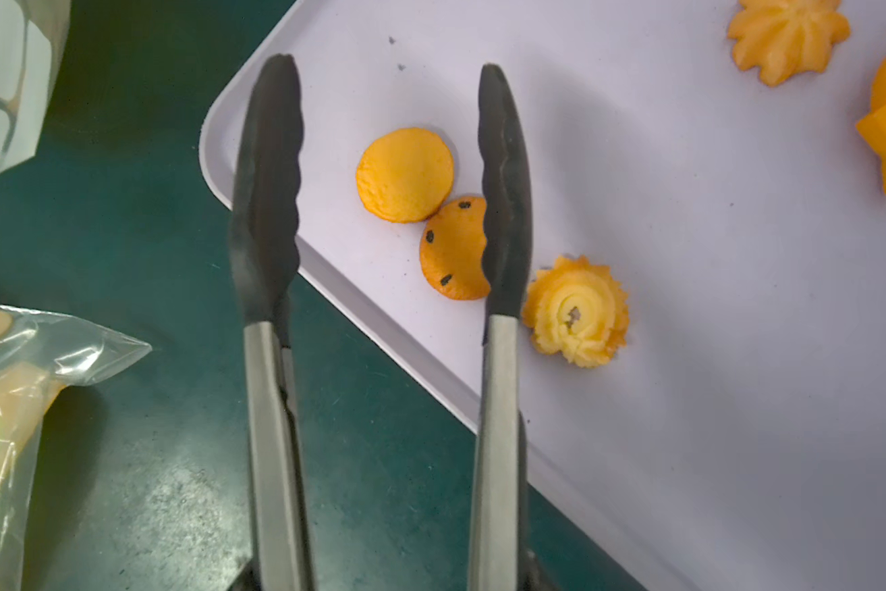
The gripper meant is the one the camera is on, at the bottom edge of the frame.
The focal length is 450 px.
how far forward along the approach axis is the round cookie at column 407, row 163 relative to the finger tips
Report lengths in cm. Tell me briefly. 15.1 centimetres.
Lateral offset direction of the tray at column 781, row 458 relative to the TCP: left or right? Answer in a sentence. For the tray, it's right.
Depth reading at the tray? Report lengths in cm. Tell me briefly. 16.9 centimetres or so.
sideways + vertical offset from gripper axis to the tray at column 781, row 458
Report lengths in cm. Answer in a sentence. It's 14.5 centimetres to the right and 2.8 centimetres down.
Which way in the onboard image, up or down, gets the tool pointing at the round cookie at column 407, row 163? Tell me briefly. Up.
